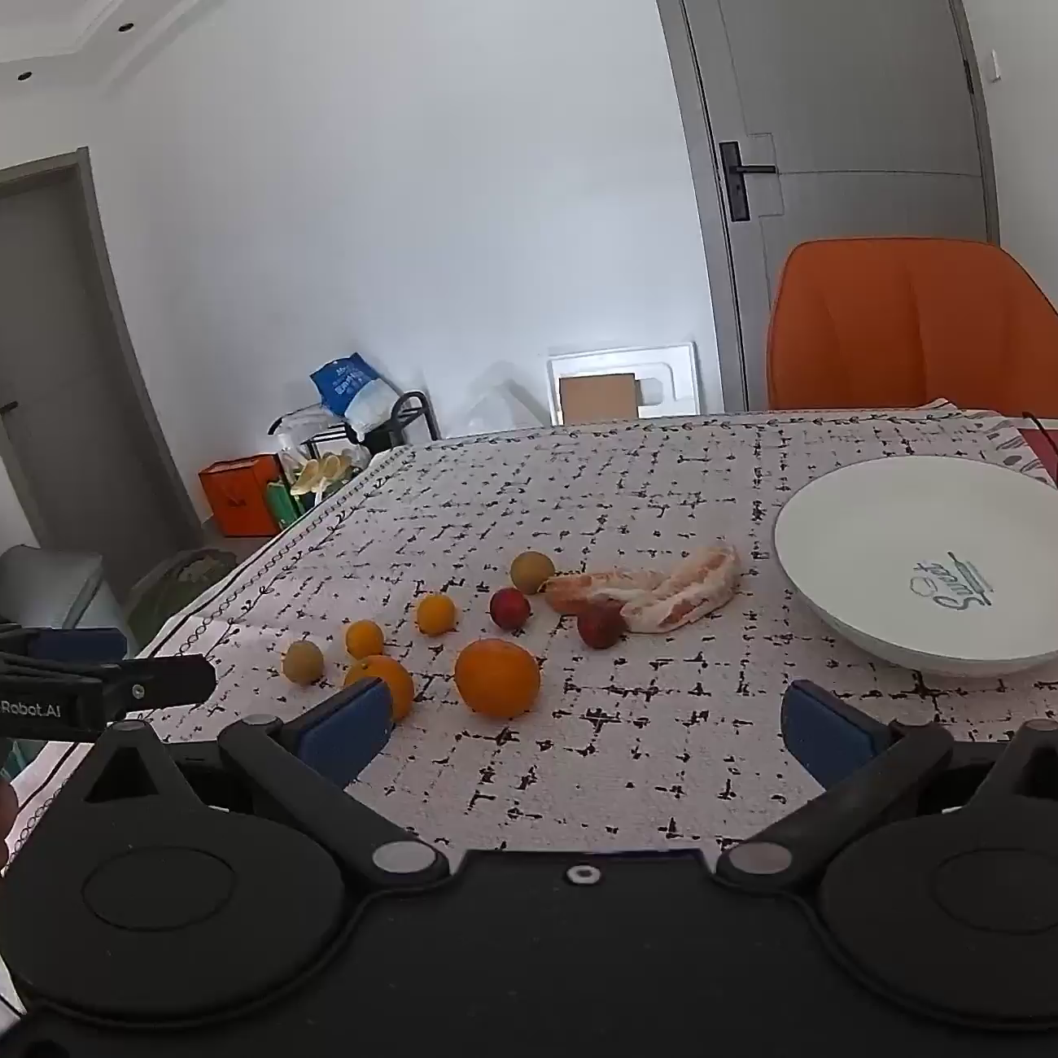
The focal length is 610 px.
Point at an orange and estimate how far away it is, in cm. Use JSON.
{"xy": [496, 677], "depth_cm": 27.9}
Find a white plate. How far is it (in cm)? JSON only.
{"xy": [957, 567], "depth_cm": 31.1}
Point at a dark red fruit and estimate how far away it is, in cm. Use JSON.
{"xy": [509, 608], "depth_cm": 34.9}
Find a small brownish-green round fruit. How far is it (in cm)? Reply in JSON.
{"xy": [532, 567], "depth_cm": 37.9}
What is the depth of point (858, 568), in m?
0.328
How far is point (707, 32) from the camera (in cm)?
121.5
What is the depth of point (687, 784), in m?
0.238
